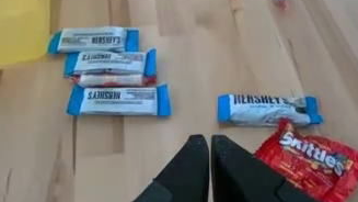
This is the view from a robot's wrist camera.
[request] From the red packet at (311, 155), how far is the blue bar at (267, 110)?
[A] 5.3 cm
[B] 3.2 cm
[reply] A
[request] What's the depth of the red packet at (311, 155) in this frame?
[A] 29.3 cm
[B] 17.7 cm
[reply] A
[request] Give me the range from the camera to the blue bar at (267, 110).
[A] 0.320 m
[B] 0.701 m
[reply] A
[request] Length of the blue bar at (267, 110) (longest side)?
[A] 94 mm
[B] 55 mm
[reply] A
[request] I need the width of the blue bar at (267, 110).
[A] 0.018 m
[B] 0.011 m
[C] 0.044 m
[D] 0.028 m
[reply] D
